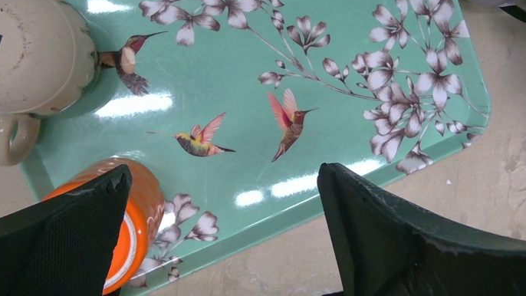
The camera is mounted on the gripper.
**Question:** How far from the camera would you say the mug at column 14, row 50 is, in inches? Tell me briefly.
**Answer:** Close to 8.2 inches.

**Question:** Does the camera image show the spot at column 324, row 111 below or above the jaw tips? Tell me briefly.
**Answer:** In the camera image, the spot at column 324, row 111 is above the jaw tips.

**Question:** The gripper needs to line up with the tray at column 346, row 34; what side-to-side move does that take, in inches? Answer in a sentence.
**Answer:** It's 4.2 inches to the right.

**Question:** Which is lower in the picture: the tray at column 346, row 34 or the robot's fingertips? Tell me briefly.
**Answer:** In the picture, the robot's fingertips appear lower than the tray at column 346, row 34.

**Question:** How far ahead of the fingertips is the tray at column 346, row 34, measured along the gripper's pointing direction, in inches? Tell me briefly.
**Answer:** 8.0 inches forward.

